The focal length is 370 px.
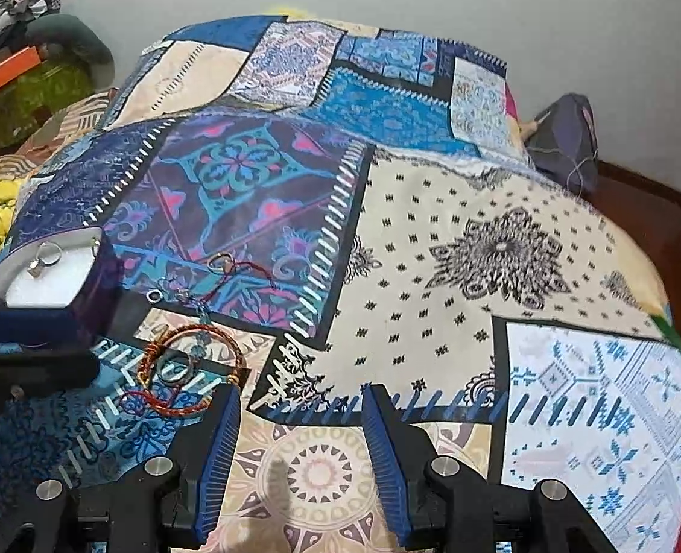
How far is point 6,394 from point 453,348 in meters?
0.188

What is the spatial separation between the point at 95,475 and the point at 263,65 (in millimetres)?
703

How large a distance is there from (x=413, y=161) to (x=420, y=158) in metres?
0.038

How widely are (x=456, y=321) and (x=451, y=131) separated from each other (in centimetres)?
47.1

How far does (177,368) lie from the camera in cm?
19.0

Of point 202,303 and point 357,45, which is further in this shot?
point 357,45

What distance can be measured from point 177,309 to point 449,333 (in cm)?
16.4

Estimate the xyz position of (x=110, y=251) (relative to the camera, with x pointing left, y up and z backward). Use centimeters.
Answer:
(15.7, 2.0, -22.1)

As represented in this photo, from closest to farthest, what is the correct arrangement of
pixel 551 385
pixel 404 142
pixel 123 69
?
1. pixel 551 385
2. pixel 404 142
3. pixel 123 69

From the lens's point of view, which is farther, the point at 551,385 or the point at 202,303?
the point at 202,303

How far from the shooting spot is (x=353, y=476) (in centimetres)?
15.0

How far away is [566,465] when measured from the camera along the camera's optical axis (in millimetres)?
126

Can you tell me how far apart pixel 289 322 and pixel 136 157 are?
0.244 meters

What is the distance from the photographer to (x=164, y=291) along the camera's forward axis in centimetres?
23.0

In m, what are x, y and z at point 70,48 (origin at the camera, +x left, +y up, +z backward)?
(1.151, 1.071, -1.106)

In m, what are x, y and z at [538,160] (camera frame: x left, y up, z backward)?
(-0.731, 0.428, -1.178)

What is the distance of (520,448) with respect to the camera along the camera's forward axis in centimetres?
13.4

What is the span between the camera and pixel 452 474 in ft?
0.239

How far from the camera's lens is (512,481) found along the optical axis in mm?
126

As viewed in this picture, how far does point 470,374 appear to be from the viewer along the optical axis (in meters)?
0.155

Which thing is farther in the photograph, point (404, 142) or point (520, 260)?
point (404, 142)

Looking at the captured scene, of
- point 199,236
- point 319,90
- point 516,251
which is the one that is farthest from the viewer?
point 319,90

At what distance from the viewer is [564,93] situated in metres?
1.239
